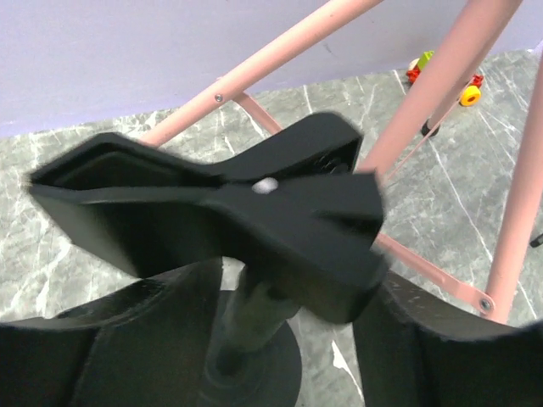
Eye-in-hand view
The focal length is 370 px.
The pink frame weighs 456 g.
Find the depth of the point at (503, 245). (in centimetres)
Roughly 17 centimeters.
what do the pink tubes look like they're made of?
Painted metal, by the look of it
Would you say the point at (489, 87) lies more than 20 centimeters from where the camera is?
Yes.
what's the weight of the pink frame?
The pink frame weighs 456 g.
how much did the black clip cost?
Can't tell from a photo
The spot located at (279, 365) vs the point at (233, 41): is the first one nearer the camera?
Yes.
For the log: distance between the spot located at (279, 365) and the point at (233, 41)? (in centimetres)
Roughly 29 centimeters.
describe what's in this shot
A black clip-like holder is up close in front of the camera, with pink tubing behind it, a grey marble-look floor, a pale lilac wall and a small colourful object near the wall.
